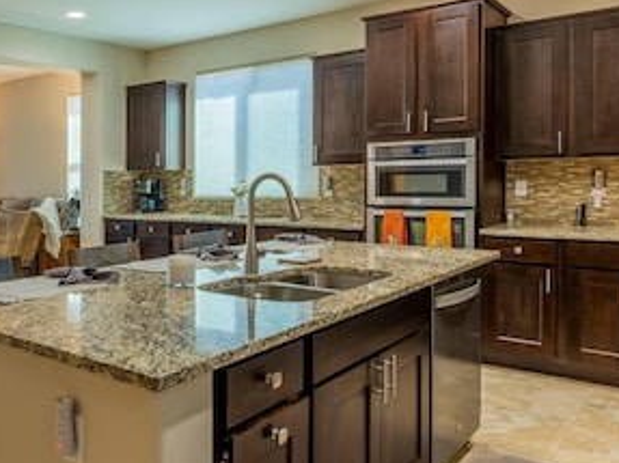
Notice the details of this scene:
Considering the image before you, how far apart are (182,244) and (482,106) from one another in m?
2.34

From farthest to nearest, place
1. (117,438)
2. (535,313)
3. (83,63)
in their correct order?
(83,63) > (535,313) > (117,438)

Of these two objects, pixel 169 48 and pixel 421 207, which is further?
pixel 169 48

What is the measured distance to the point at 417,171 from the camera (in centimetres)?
484

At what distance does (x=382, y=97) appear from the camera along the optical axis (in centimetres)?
496

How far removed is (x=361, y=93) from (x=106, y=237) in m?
3.05

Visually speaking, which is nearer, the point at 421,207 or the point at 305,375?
the point at 305,375

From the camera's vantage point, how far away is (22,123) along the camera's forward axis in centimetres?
876

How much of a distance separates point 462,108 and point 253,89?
2.34 meters

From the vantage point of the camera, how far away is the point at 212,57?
21.6 ft

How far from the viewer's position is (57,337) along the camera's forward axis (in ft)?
4.73

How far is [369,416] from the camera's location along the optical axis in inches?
85.8

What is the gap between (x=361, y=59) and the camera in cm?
539

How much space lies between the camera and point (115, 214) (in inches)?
264

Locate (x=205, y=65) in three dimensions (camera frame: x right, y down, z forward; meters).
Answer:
(-1.06, -1.67, 6.62)

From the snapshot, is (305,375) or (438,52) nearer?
(305,375)

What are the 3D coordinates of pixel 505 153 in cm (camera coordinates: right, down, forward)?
(129, -52, 482)

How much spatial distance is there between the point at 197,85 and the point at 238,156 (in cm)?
93

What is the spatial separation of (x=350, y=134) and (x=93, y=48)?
9.57ft

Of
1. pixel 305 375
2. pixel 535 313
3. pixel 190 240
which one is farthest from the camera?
pixel 535 313

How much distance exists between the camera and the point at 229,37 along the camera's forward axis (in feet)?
21.2

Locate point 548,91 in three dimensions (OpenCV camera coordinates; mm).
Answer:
(1522, -913, 4690)

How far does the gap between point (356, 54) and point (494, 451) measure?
3292 millimetres
